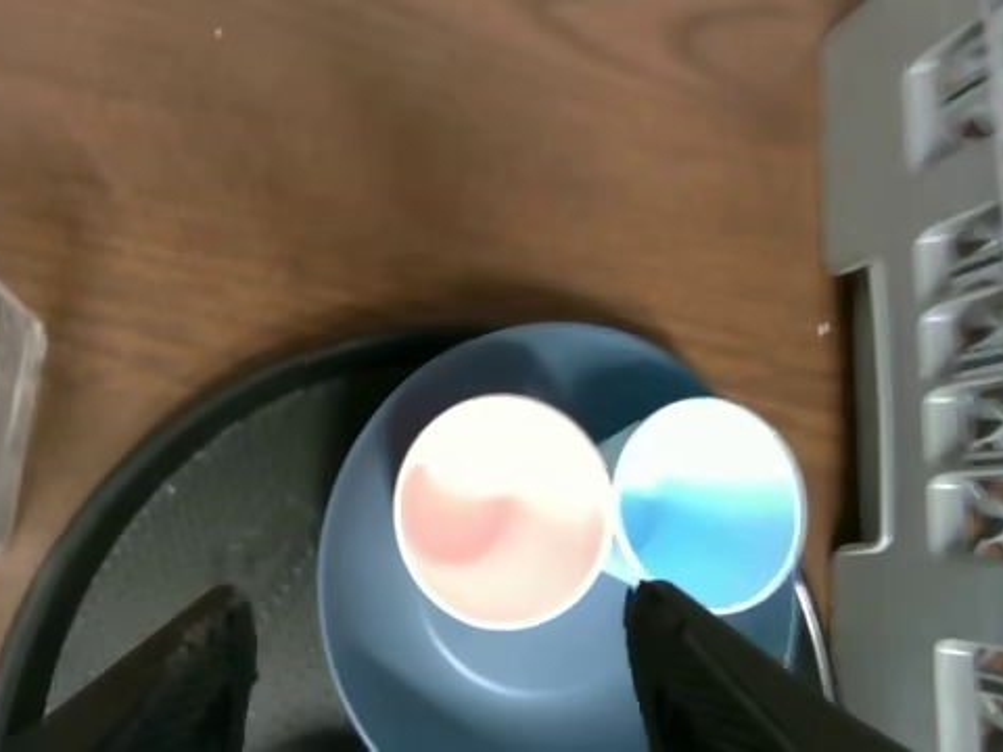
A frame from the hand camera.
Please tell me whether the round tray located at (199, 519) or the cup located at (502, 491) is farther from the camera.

round tray

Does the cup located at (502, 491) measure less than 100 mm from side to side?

yep

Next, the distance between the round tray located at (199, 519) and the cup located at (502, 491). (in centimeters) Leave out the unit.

13.3

